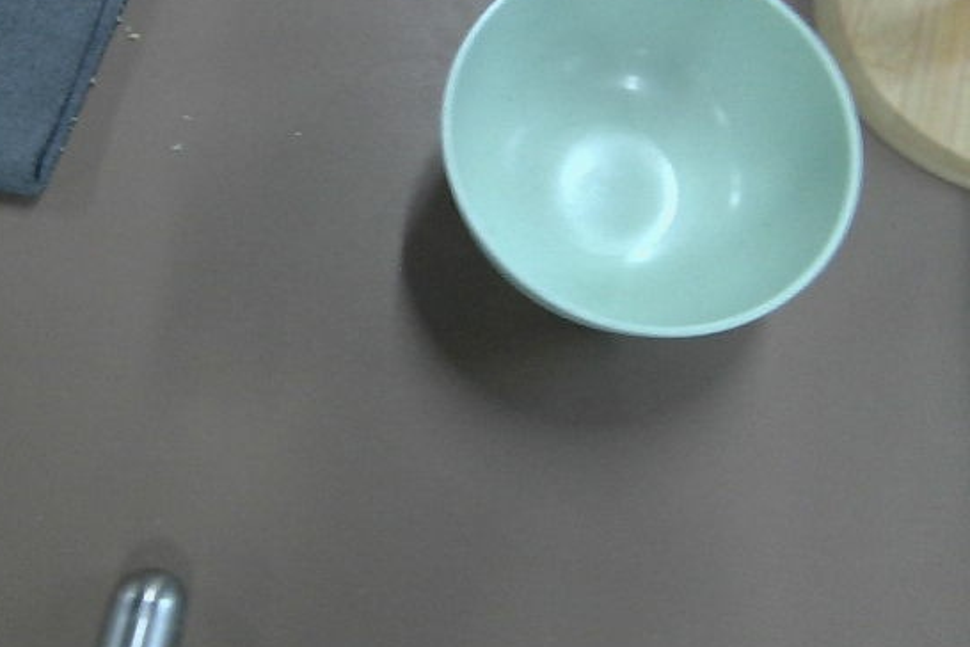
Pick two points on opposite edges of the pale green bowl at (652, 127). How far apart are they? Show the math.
True span ≈ 13.1 cm
Edges: (443, 142), (860, 142)
Apparent span = 860 − 443 = 417 px
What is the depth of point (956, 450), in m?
0.267
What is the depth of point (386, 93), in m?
0.311
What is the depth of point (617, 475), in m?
0.268
